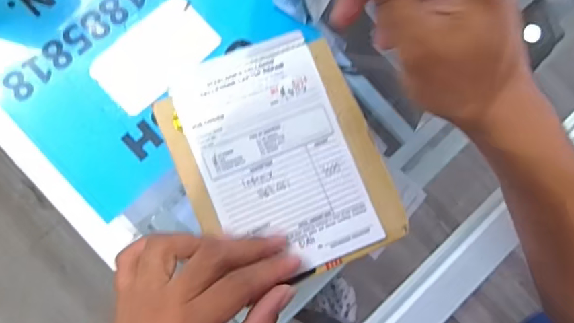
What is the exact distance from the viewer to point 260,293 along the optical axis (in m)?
0.31

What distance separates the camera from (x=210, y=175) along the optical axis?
0.35 metres

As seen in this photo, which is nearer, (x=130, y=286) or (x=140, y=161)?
(x=130, y=286)

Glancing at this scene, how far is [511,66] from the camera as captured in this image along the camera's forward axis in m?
0.25

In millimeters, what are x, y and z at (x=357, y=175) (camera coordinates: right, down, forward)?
(51, 10, 364)

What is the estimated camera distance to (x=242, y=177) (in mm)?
356

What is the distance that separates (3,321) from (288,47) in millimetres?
1299

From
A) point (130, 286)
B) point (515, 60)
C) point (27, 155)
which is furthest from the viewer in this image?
point (27, 155)

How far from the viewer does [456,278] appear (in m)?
0.37

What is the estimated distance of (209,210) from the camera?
0.35m

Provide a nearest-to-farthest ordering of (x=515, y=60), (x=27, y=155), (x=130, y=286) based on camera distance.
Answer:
1. (x=515, y=60)
2. (x=130, y=286)
3. (x=27, y=155)

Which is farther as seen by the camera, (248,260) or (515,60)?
(248,260)

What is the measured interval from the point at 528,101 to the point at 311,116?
0.15 m

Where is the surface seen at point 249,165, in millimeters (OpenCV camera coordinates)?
(-27, 3, 357)

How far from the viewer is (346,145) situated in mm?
366

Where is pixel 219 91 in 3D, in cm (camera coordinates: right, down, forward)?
(-4.8, -5.0, 35.9)

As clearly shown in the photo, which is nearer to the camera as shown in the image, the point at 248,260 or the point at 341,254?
the point at 248,260

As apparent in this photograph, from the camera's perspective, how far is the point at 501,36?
24.7 cm

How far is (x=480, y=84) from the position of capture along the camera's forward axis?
256mm

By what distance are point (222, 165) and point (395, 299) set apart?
0.530ft

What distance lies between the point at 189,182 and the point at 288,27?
5.41 inches

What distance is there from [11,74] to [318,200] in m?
0.23

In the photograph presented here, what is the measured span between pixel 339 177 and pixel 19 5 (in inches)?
10.24
